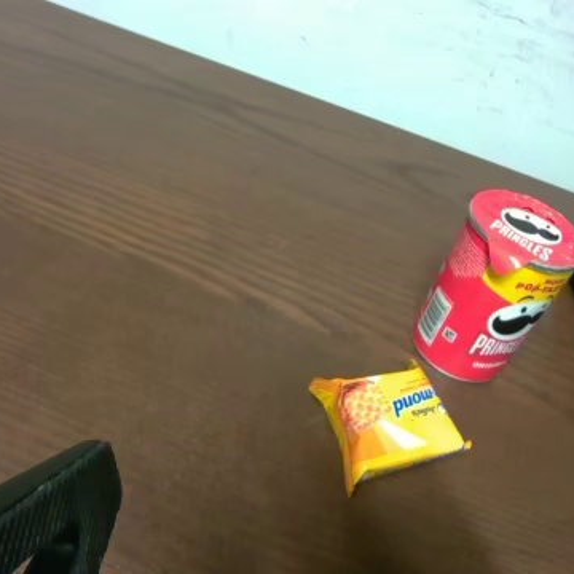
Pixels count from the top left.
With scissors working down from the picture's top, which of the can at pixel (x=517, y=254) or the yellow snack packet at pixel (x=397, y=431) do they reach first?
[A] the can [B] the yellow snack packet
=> [A]
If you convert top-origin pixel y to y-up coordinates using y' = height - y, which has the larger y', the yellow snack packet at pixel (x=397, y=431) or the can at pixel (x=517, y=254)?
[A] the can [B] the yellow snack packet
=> [A]
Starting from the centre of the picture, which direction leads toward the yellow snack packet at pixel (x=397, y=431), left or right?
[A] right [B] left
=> [A]
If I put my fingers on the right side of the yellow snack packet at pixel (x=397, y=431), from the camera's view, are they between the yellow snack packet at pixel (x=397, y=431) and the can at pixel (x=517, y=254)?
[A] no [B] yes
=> [B]
